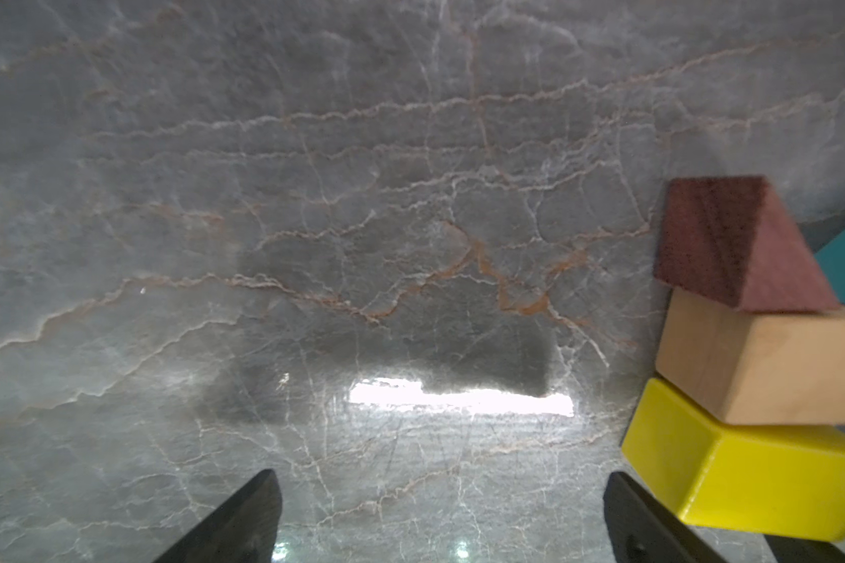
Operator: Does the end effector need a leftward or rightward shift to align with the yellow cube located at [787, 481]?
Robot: right
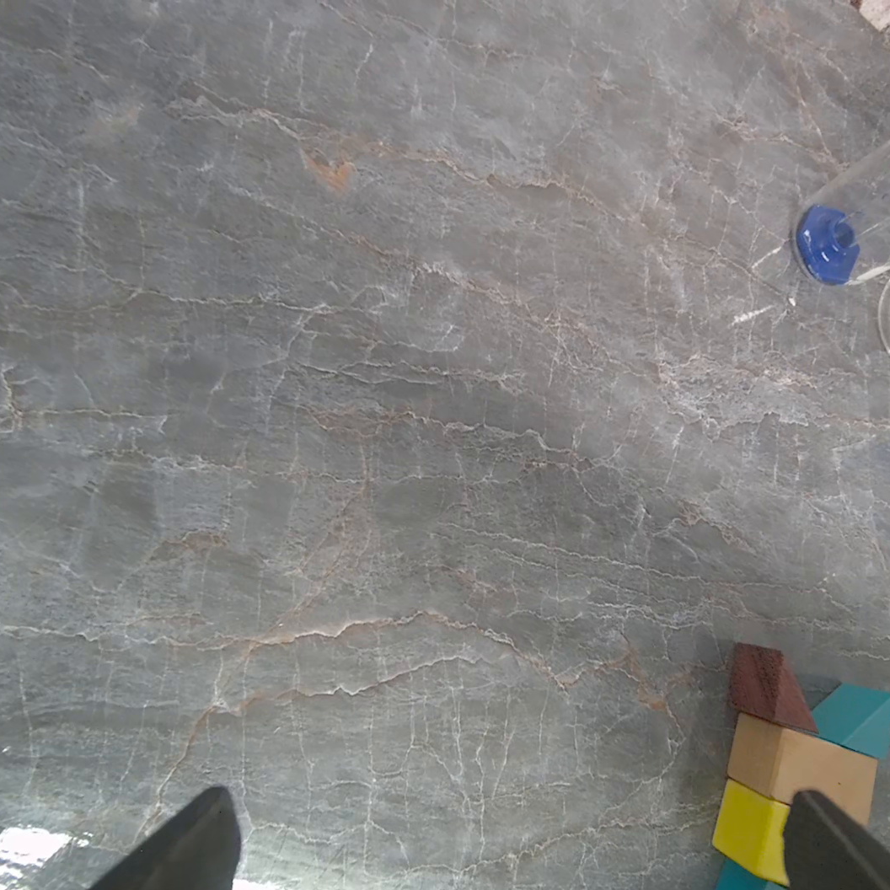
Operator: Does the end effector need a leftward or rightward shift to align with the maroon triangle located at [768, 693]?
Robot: right
